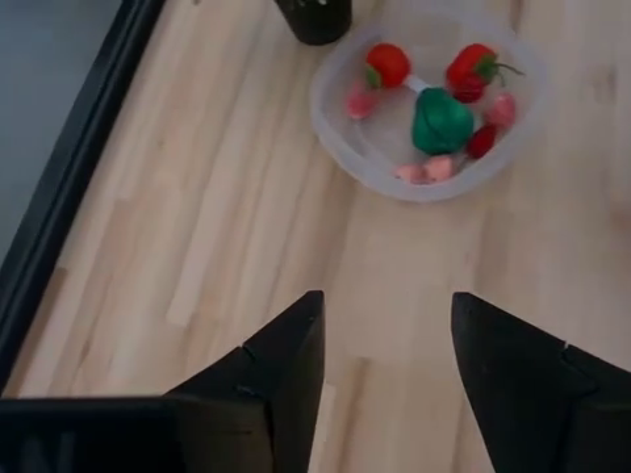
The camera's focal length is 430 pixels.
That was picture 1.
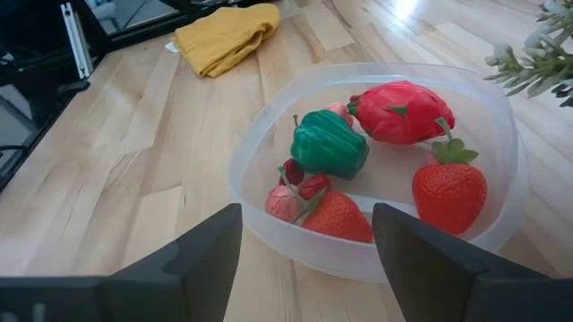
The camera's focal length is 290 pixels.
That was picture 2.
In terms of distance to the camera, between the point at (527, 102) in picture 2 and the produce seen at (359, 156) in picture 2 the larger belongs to the point at (527, 102) in picture 2.
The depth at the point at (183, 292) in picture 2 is 57 mm.
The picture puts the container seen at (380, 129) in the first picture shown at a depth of 387 mm.
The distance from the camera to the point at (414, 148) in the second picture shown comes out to 235 mm.
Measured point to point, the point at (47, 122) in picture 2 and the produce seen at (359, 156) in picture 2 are 498 mm apart.
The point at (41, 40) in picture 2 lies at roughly 653 mm from the camera.
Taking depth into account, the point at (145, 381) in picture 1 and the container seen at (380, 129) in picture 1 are 299 mm apart.
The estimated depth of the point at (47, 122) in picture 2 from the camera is 454 mm.
